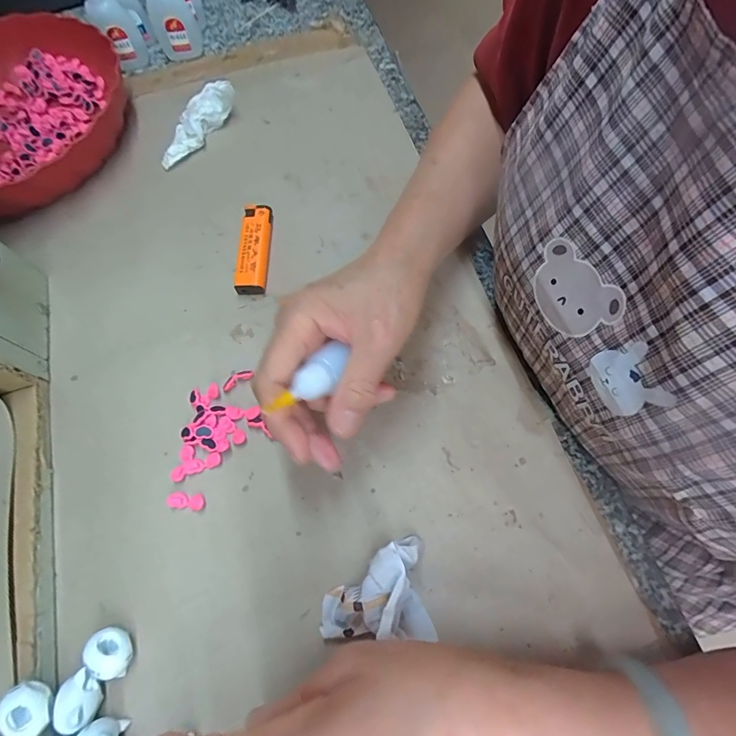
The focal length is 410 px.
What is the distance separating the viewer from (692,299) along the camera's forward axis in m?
0.15

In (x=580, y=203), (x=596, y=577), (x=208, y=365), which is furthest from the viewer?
(x=208, y=365)

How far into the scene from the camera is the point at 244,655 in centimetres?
23.4

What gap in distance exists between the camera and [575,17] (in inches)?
7.93

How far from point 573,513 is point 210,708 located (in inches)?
9.39

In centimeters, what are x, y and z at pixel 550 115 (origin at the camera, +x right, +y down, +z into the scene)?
(9.1, -12.5, 20.1)

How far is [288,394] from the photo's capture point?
0.20m

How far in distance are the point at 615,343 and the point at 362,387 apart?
0.12m

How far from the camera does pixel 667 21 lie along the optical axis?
150 mm

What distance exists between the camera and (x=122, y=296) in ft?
1.10

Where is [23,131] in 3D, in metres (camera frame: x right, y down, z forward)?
(-0.342, -0.235, 0.402)

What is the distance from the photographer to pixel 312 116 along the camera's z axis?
0.40 metres

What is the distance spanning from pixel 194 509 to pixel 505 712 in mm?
199

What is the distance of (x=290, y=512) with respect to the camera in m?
0.26

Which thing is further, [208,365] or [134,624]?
[208,365]

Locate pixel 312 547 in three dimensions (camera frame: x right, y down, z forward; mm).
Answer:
(-34, 111, 250)

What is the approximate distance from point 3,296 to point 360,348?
10.81 inches

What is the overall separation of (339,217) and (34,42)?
0.40 m

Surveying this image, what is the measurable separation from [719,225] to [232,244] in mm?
319

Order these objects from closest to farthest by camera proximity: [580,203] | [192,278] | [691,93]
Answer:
[691,93]
[580,203]
[192,278]

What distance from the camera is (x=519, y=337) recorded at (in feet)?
0.88

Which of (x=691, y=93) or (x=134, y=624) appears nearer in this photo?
(x=691, y=93)

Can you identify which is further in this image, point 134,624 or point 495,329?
point 495,329
